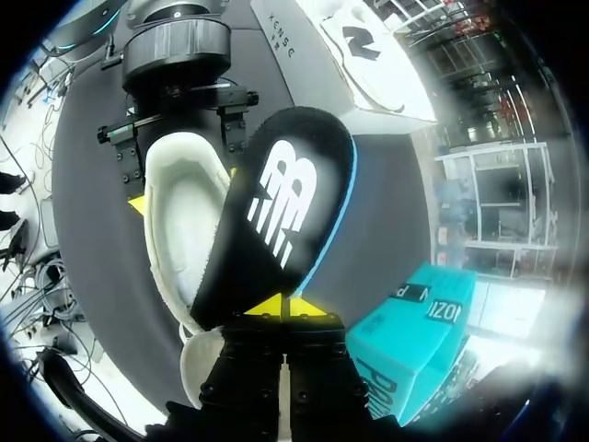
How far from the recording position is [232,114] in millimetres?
147

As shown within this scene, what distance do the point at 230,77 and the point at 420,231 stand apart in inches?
19.18

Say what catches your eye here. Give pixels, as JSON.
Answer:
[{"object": "insole", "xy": [277, 212]}]

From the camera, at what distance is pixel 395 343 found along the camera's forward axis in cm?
21.9

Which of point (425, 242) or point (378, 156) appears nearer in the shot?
point (378, 156)

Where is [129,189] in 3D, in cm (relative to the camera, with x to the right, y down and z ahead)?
(-13.5, -2.9, 12.2)

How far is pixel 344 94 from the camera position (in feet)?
0.555

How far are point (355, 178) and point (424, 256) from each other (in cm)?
30.6

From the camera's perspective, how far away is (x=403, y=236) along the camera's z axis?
353 mm

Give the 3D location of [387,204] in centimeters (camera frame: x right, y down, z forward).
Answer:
(18.5, -3.4, 32.8)

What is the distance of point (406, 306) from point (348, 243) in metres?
0.174

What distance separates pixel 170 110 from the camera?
0.375 feet

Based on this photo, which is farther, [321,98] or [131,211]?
[321,98]

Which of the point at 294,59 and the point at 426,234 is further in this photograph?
the point at 426,234

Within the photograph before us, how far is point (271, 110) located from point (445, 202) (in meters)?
2.614

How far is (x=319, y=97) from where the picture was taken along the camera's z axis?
20.1cm

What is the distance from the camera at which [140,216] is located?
172 mm

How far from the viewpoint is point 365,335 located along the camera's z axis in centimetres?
26.3
